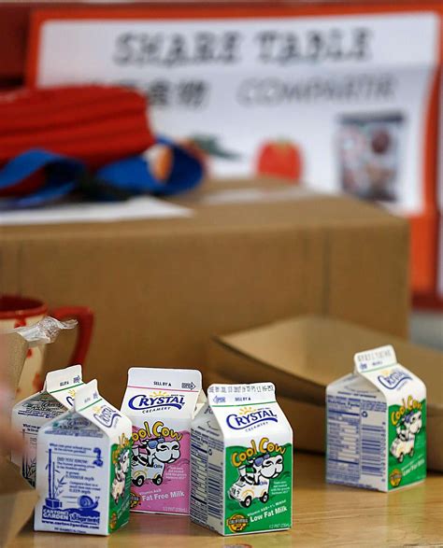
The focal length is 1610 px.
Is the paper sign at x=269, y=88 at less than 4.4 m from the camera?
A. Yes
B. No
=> A
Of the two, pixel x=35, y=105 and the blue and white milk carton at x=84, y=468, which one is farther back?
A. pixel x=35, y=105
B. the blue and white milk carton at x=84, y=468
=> A
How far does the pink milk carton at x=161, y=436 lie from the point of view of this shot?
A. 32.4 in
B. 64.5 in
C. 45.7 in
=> C
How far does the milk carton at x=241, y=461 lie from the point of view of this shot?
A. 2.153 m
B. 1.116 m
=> B
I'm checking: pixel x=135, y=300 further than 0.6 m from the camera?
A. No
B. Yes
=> B
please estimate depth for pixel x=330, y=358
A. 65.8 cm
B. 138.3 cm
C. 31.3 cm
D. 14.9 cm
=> B
